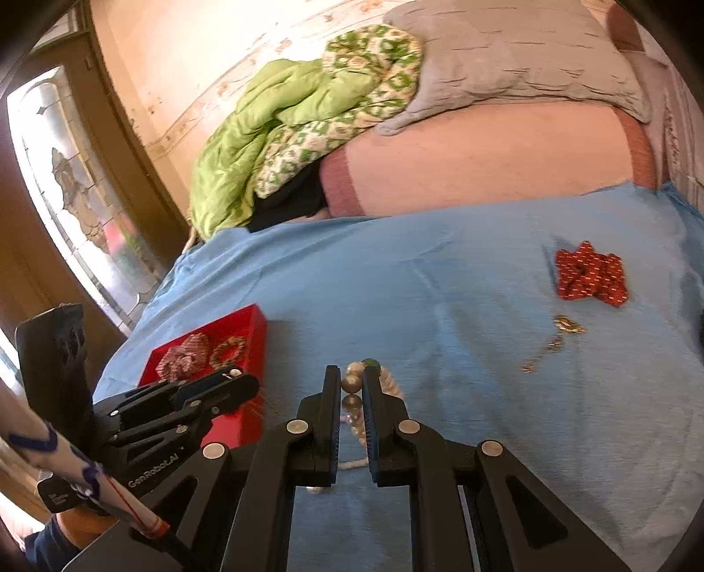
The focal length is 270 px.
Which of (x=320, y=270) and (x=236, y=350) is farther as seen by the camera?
(x=320, y=270)

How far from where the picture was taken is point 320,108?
0.47m

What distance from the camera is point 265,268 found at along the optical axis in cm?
51.2

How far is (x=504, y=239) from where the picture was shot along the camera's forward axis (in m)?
0.33

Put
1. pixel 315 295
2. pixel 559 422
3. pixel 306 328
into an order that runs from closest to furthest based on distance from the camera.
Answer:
pixel 559 422, pixel 306 328, pixel 315 295

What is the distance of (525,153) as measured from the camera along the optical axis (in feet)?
1.18

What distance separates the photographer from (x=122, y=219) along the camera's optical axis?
2.689 feet

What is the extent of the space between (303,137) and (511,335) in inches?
22.38

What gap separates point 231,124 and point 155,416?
71.6 centimetres

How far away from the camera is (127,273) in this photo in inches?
34.10

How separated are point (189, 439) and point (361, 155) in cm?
55.6

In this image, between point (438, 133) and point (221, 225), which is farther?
point (221, 225)

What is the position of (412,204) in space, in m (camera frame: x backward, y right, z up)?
(-0.508, 0.130, 0.198)

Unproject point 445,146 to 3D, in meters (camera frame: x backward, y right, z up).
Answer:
(-0.422, 0.185, 0.295)

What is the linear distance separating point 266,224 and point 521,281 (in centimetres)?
61.3

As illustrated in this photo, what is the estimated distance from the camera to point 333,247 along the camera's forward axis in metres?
0.49

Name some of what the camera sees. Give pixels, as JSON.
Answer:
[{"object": "pearl bracelet", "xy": [352, 403]}]

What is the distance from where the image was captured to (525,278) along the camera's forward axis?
25.8 centimetres
